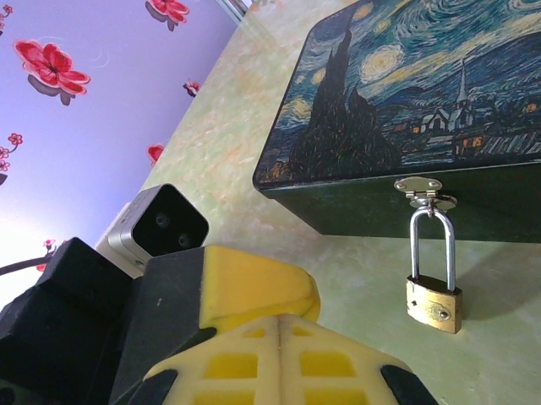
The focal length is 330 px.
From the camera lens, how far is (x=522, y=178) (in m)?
0.14

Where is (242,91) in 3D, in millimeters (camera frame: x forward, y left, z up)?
(547, 51, 186)

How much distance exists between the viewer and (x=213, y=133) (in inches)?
21.30

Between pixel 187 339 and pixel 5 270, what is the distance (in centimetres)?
65.3

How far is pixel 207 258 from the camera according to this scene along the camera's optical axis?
4.55 inches

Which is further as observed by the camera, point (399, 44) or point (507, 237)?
point (399, 44)

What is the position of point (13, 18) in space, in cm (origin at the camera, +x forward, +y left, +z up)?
(54.9, 43.5, 31.0)

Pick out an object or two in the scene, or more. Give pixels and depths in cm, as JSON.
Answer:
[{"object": "brass padlock", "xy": [434, 305], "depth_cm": 18.6}]

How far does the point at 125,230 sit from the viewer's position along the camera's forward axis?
165 millimetres

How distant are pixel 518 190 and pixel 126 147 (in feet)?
2.26

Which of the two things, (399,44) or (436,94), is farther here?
(399,44)

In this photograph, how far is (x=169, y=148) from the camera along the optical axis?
0.65m

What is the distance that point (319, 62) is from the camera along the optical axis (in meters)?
0.27

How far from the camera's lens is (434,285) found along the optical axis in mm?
187

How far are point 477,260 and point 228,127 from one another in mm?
399

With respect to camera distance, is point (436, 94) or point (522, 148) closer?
point (522, 148)

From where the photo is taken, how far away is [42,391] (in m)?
0.11

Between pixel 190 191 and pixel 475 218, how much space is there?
0.39 metres
